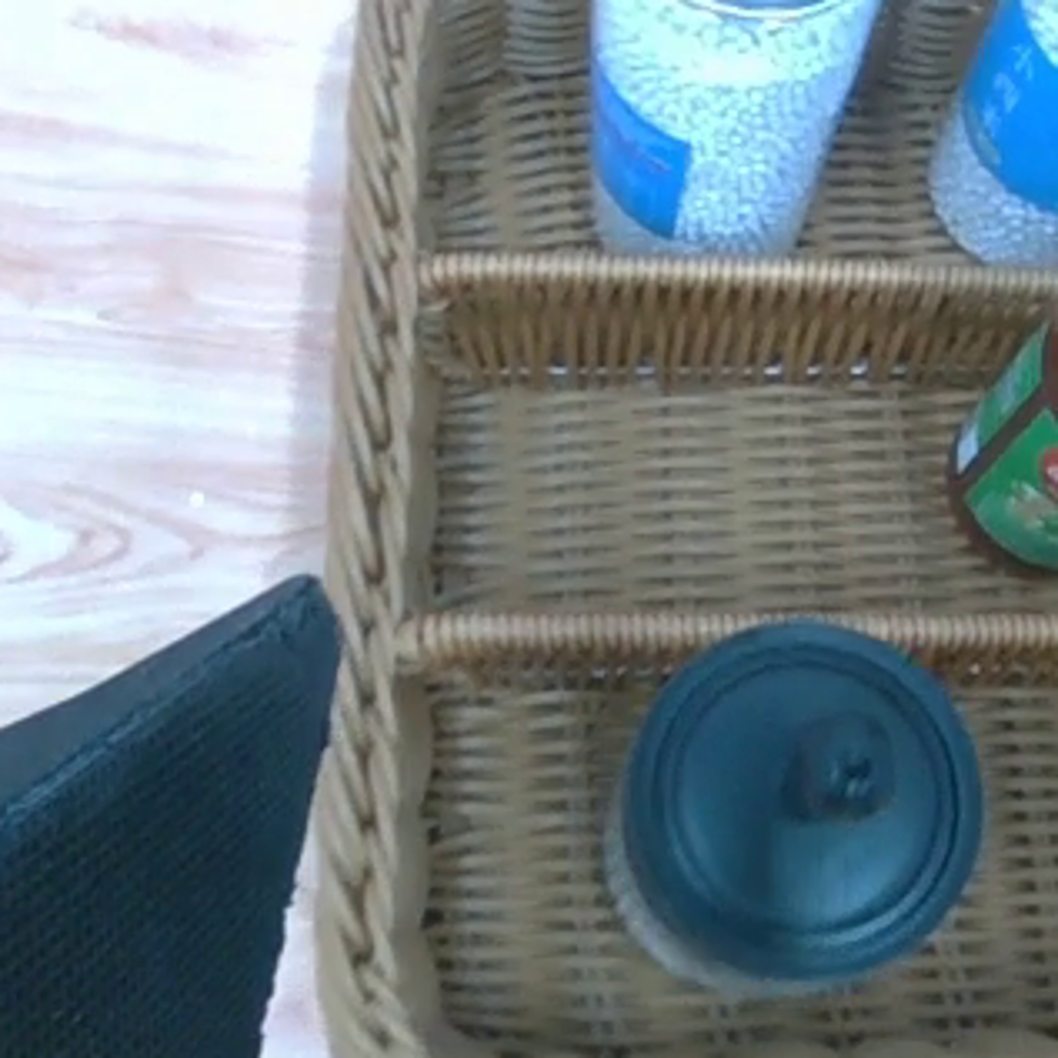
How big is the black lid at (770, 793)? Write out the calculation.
Actual span ≈ 6.1 cm
Edges: (634, 748), (973, 861)
Span in the image = √((973 - 634)² + (861 - 748)²) = 357 px
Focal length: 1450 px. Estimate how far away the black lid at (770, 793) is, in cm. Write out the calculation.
Depth = focal length × actual span / span in the image = 1450 × 6.1 / 357 = 24.8 cm
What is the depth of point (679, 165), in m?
0.321
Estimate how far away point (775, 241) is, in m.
0.372
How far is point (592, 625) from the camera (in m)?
0.307
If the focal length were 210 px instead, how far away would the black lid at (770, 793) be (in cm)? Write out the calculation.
Depth = focal length × actual span / span in the image = 210 × 6.1 / 357 = 3.6 cm
